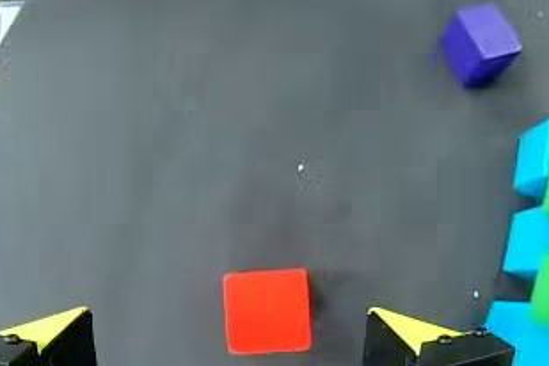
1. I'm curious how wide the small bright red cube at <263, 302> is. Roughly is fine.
About 0.03 m.
